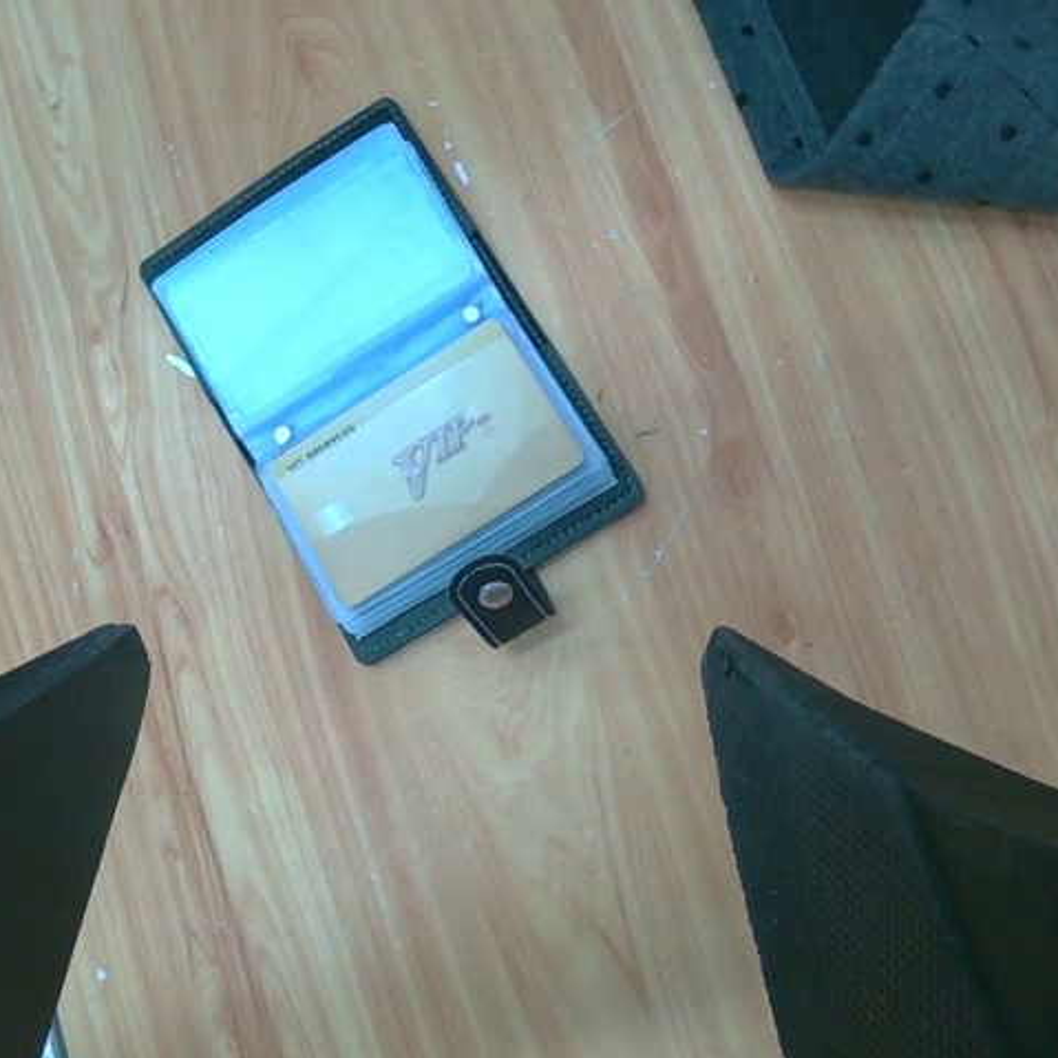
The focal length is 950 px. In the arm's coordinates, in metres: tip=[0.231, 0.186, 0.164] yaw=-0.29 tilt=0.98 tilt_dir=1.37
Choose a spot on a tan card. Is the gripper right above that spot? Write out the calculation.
Tan card: at (456, 442)
Spot straight below the gripper: (493, 640)
Gap right in the picture ≈ -0.011 m
Gap up in the picture ≈ 0.059 m
Picture right, in the arm's axes = (cos(yaw), sin(yaw)) = (cos(-0.29), sin(-0.29)) = (0.958, -0.286)
Picture up, in the arm's axes = (-sin(yaw), cos(yaw)) = (0.286, 0.958)
Move = gap right × picture right + gap up × picture up = -0.011 × (0.958, -0.286) + 0.059 × (0.286, 0.958) = (0.006, 0.060) m
Goal = tip + move = (0.231, 0.186) + (0.006, 0.060) = (0.237, 0.246) m
Length of the move = √(0.006² + 0.060²) = 0.060 m
Lined up (within 0.02 m)? 0.060 ≥ 0.02, so no
